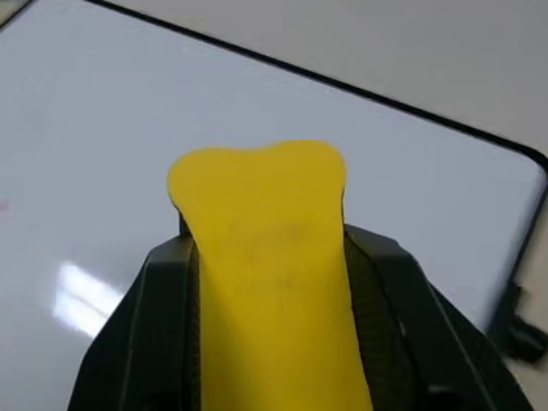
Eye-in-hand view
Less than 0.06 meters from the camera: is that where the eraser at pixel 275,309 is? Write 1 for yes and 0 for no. 0
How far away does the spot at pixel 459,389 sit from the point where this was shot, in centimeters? 6.4 centimeters.
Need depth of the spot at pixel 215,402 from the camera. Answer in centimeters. 8.4 centimeters.
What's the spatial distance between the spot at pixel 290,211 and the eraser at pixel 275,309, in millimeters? 19 millimeters.
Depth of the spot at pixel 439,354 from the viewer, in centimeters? 6.7 centimeters.
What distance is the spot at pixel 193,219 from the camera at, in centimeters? 9.7 centimeters.
